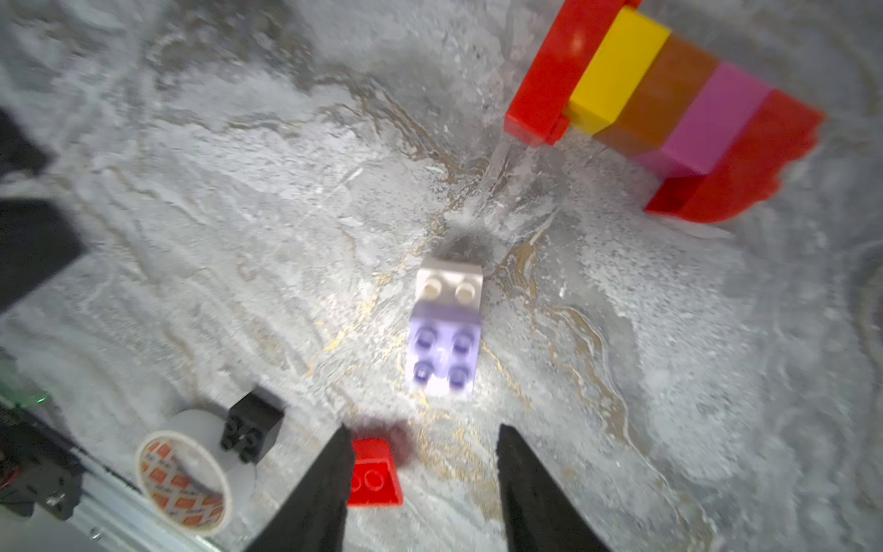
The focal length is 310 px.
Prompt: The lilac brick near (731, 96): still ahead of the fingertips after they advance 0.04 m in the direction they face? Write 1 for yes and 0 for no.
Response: 1

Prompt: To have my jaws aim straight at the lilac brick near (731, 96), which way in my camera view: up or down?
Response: Up.

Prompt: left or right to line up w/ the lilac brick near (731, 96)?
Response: Right.

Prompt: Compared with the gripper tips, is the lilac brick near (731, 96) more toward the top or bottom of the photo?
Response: Top.

